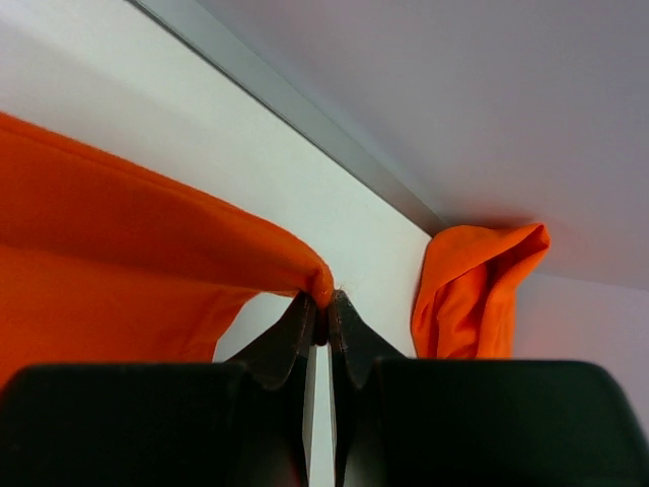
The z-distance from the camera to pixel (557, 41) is 5.3in.
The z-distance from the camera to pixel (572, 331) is 14.6in.
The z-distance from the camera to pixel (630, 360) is 13.3in.
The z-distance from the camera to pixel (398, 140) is 9.4in.
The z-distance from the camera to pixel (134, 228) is 6.0in.
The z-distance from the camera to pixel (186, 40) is 7.2in.
